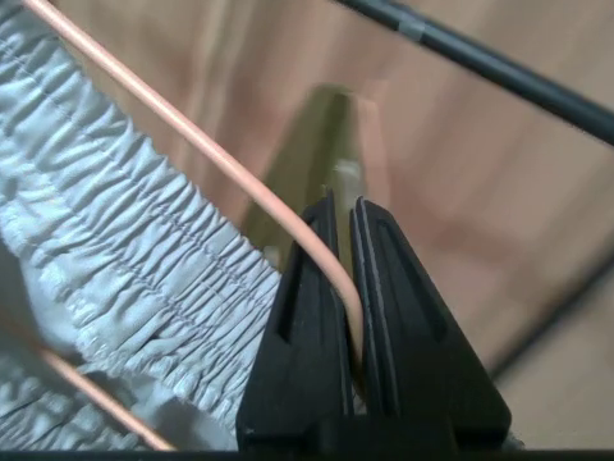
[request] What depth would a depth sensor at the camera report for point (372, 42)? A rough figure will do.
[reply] around 0.61 m
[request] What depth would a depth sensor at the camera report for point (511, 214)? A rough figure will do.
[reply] around 0.66 m
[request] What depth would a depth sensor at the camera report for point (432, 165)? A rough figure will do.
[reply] around 0.67 m
